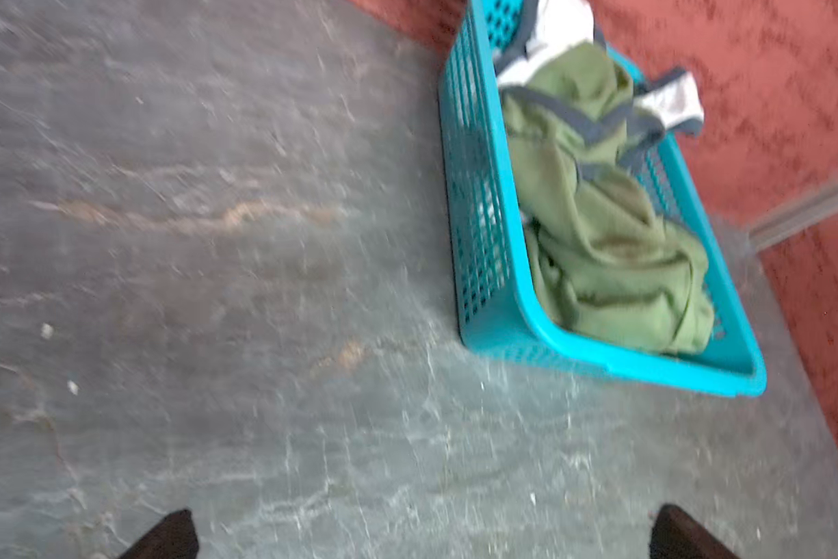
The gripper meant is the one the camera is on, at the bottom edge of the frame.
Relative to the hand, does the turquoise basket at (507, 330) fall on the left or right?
right
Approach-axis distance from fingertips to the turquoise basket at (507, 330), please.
roughly 18.7 centimetres
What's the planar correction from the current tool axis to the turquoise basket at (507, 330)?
5.7 centimetres to the right and 7.7 centimetres down
